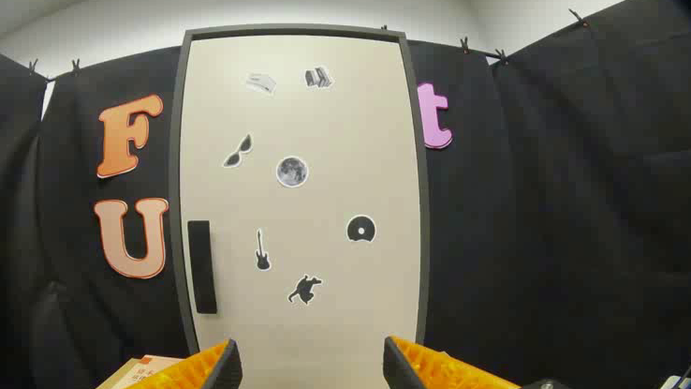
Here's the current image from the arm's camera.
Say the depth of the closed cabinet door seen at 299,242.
0.396 m.
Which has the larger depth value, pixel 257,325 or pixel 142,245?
Pixel 142,245.
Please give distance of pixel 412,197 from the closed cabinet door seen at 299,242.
0.180 m.
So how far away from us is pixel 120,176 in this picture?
0.765 m.
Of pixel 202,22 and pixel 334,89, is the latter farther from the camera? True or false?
False.
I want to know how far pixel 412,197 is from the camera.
0.445 m.
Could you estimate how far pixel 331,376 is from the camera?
0.390 m.
